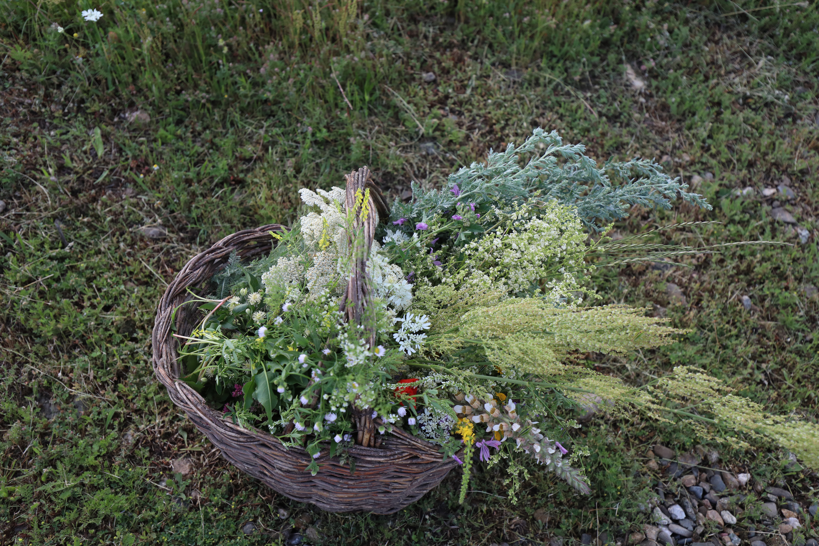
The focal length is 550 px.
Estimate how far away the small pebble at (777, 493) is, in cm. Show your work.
Opposite edges: (765, 488), (792, 496)
Real size ≈ 14.0 cm
Size in pixels = sqrt((792 - 765)^2 + (496 - 488)^2) = 28 px
Depth = focal length * real size / size in pixels = 550 * 14.0 / 28 = 275.0 cm
